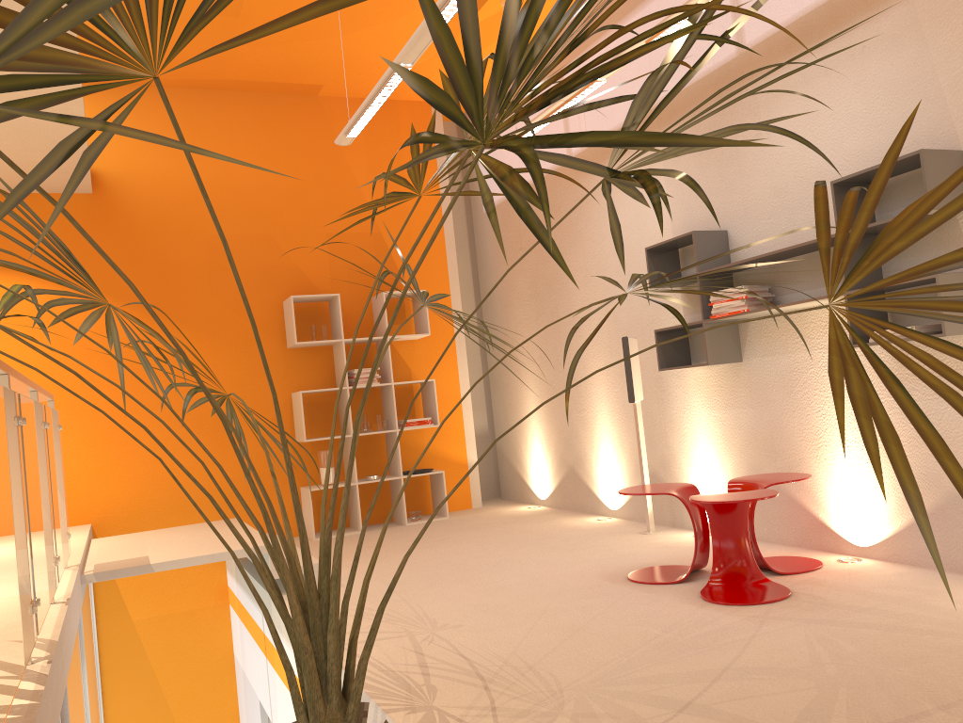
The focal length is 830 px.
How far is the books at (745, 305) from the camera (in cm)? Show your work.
Edges: (711, 310), (769, 301)
Actual size: about 32.9 cm
Size in pixels = sqrt((769 - 711)^2 + (310 - 301)^2) = 59 px
Distance = focal length * actual size / size in pixels = 830 * 32.9 / 59 = 462.8 cm
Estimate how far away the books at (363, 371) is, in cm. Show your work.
Edges: (348, 373), (380, 370)
Actual size: about 27.7 cm
Size in pixels = sqrt((380 - 348)^2 + (373 - 370)^2) = 32 px
Distance = focal length * actual size / size in pixels = 830 * 27.7 / 32 = 718.5 cm
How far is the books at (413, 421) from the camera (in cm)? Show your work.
Edges: (398, 424), (432, 420)
Actual size: about 29.2 cm
Size in pixels = sqrt((432 - 398)^2 + (424 - 420)^2) = 34 px
Distance = focal length * actual size / size in pixels = 830 * 29.2 / 34 = 712.8 cm
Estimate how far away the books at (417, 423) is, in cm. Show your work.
Edges: (399, 424), (432, 421)
Actual size: about 28.9 cm
Size in pixels = sqrt((432 - 399)^2 + (424 - 421)^2) = 33 px
Distance = focal length * actual size / size in pixels = 830 * 28.9 / 33 = 726.9 cm
